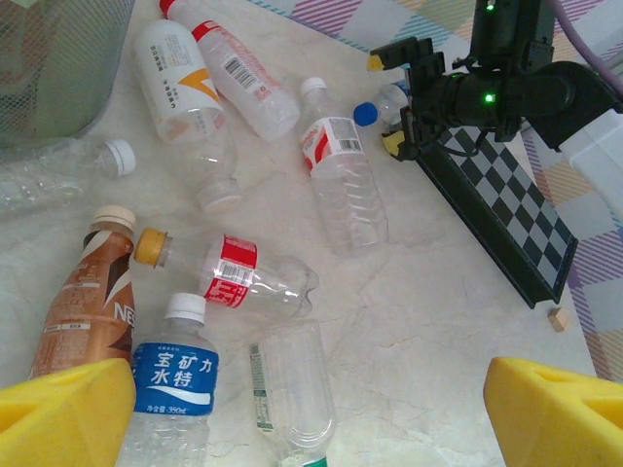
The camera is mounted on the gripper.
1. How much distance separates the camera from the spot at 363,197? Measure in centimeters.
42.4 centimeters.
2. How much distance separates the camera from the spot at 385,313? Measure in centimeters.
45.6 centimeters.
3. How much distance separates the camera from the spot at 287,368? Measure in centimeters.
31.5 centimeters.
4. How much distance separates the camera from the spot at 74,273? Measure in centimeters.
27.7 centimeters.
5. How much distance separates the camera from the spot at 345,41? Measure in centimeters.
63.1 centimeters.
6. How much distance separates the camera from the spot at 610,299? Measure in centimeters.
70.1 centimeters.
